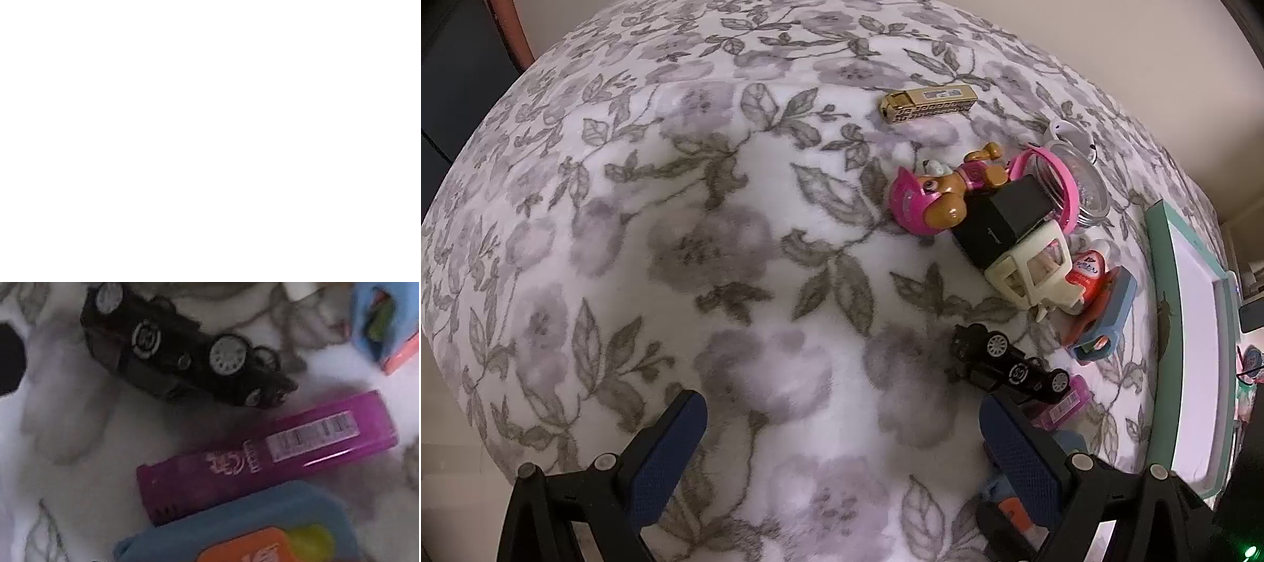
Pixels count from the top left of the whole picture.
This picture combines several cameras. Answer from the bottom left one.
Wider than 1.7 inches? I mean the black toy car at (180, 355). (Y/N)
N
Estimate the camera's range to the black toy car at (180, 355).
4.3 inches
For this image, determine the depth of the purple lighter at (267, 448).
4.7 inches
